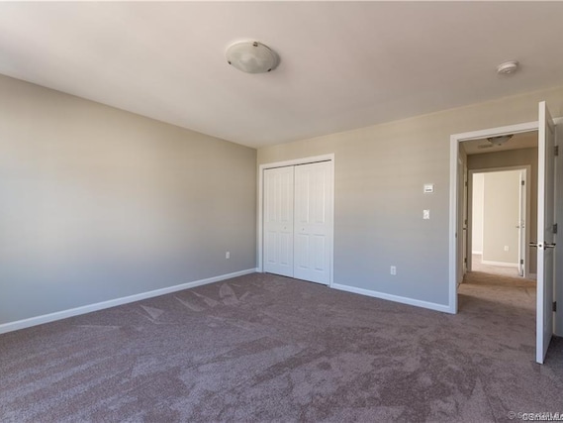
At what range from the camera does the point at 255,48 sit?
2.06 metres

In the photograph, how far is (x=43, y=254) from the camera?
296 centimetres

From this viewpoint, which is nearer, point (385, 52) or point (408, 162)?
point (385, 52)

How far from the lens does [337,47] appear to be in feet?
6.70

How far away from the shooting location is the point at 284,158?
496 centimetres

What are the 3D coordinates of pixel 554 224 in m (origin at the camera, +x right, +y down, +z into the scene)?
(2.64, 0.12, 2.45)

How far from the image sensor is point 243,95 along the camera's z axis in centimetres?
295

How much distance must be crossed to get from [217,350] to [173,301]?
154 centimetres

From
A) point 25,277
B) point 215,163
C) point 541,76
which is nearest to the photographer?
point 541,76

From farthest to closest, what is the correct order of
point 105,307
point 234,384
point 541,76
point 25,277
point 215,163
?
1. point 215,163
2. point 105,307
3. point 25,277
4. point 541,76
5. point 234,384

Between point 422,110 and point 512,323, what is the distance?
2604 mm

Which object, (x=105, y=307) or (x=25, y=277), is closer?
(x=25, y=277)

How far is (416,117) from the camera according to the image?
3.42 m

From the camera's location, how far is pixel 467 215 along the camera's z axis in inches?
202

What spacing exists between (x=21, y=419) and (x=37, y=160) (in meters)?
2.39

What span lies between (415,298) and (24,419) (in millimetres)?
3672

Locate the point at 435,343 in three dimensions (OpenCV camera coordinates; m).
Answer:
(1.42, 1.20, 2.38)

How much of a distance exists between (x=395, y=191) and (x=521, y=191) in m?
3.53

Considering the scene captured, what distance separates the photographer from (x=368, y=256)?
3842mm

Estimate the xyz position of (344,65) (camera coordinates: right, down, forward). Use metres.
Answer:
(0.56, -1.26, 2.30)

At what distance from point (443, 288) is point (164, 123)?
4336mm

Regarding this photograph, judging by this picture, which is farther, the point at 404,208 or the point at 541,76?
the point at 404,208

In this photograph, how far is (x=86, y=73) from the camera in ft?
8.61
